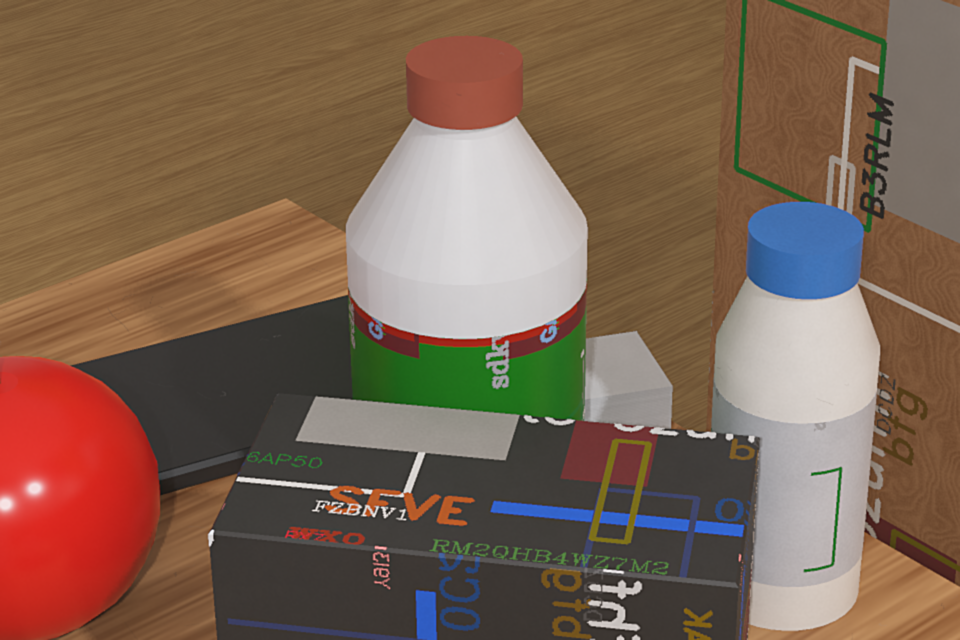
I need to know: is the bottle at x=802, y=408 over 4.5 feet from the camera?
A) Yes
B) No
B) No

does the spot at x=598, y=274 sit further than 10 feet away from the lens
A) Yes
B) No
B) No

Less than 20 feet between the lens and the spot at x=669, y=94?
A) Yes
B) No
A) Yes

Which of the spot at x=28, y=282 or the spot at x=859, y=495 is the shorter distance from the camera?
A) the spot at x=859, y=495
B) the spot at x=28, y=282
A) the spot at x=859, y=495

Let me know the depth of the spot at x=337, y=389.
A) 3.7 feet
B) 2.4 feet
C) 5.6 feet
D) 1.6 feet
B) 2.4 feet

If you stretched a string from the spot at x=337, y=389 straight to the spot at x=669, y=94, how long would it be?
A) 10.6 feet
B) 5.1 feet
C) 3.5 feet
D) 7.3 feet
D) 7.3 feet

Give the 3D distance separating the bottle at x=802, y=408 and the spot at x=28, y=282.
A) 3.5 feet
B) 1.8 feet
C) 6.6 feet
C) 6.6 feet

